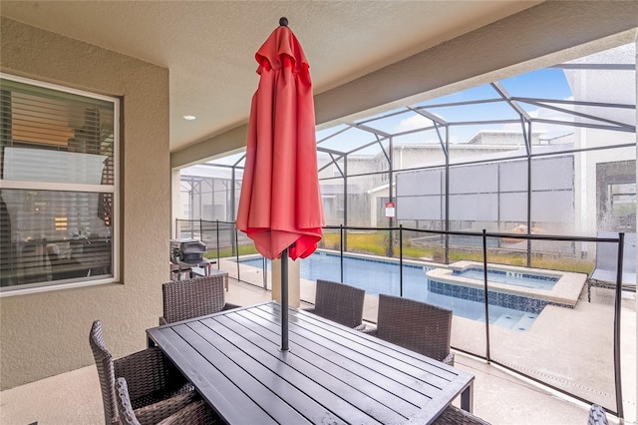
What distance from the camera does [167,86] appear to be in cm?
320

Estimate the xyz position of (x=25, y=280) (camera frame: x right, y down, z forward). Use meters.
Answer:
(-2.51, 0.58, 2.53)

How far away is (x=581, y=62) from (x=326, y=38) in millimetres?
3497

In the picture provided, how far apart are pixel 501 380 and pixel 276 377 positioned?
2233 mm

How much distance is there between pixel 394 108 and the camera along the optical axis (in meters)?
3.12

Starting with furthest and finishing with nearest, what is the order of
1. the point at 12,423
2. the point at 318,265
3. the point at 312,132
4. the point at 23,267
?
the point at 318,265, the point at 23,267, the point at 12,423, the point at 312,132

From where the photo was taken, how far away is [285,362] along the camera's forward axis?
4.71 ft

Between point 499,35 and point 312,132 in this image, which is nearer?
point 312,132

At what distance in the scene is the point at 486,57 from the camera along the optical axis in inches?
91.3

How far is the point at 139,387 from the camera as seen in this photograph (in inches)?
65.3

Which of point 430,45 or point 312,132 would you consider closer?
point 312,132

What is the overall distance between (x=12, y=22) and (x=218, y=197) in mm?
7393

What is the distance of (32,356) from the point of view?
2.48 metres

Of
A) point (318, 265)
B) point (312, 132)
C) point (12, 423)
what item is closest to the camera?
point (312, 132)

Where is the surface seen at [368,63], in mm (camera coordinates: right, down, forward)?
(500, -1509, 2996)

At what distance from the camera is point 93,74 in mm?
2750

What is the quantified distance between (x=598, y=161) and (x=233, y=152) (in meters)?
6.60

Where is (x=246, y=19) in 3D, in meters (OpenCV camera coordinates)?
(-0.56, -1.51, 2.31)

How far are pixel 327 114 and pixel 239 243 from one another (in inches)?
161

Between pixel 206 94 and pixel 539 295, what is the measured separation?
5.17 m

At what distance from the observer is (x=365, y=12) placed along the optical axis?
2.24 m

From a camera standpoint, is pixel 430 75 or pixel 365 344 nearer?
pixel 365 344

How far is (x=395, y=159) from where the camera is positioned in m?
8.20
